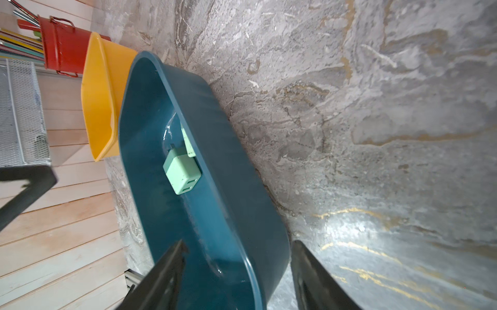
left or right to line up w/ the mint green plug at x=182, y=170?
Pretty sure it's left.

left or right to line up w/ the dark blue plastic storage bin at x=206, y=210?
Pretty sure it's left.

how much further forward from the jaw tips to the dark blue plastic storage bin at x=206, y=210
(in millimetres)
Estimated 116 mm.

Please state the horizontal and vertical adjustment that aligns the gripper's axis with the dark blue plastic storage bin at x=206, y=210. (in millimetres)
Go 47 mm to the left and 82 mm down.

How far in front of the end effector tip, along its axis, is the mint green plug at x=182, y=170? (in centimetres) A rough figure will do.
12 cm from the fingertips.

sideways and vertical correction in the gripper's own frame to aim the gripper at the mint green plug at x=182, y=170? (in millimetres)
The alignment correction needed for the mint green plug at x=182, y=170 in the gripper frame is 74 mm to the left and 29 mm down.

